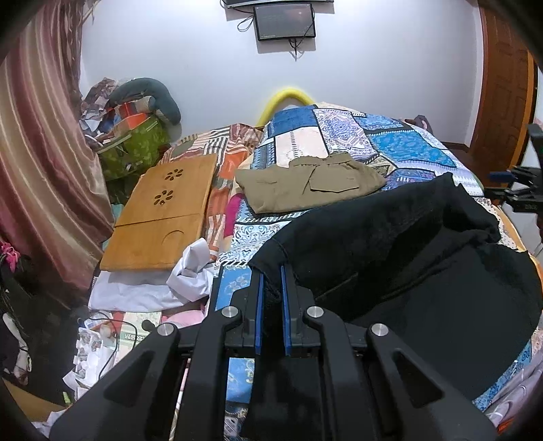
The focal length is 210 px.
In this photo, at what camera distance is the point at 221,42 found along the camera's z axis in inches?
41.52

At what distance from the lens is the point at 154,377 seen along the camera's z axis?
4.1 centimetres

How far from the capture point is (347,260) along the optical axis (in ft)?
0.493

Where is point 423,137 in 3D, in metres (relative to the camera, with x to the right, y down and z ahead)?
(0.574, -0.315, 0.591)

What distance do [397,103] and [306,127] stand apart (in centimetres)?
136.3

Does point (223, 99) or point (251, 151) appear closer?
point (251, 151)

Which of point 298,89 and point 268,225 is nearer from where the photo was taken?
point 268,225

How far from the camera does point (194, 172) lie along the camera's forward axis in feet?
2.309

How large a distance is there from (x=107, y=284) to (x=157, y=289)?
0.795 ft

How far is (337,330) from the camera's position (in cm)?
6.4

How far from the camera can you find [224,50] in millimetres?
1104

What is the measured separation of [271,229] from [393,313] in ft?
0.989

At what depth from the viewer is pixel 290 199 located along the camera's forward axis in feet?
1.486

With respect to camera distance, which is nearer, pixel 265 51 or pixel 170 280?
pixel 170 280

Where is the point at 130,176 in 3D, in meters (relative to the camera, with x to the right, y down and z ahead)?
(-1.097, -0.336, 1.330)

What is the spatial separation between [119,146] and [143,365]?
1551mm

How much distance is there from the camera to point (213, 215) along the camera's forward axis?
0.593m

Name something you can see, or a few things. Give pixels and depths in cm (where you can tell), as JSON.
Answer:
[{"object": "grey pillow", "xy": [152, 94], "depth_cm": 113.9}, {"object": "wooden tray", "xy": [163, 213], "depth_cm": 56.3}, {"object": "green bag", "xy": [132, 152], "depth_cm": 115.2}, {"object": "black pants", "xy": [390, 245]}, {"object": "screen", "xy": [284, 21]}, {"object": "bed", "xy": [390, 142], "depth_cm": 60.6}]
